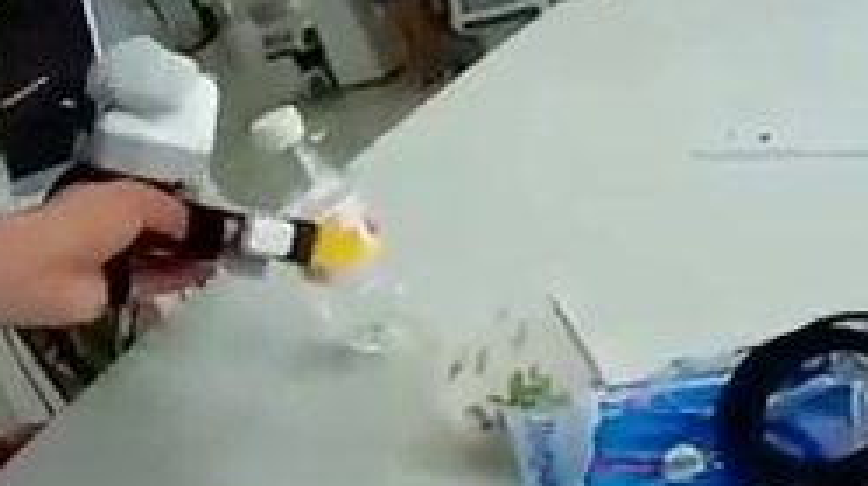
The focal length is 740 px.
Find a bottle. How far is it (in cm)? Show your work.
Pixel: (362, 305)
Edges: (279, 111), (380, 353)
Size in pixels = sqrt((380 - 279)^2 + (353 - 111)^2) = 262 px
True size ≈ 17.7 cm
Distance = focal length * true size / size in pixels = 740 * 17.7 / 262 = 50.0 cm
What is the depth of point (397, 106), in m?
3.811
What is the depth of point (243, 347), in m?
0.597
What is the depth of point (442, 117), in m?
0.908
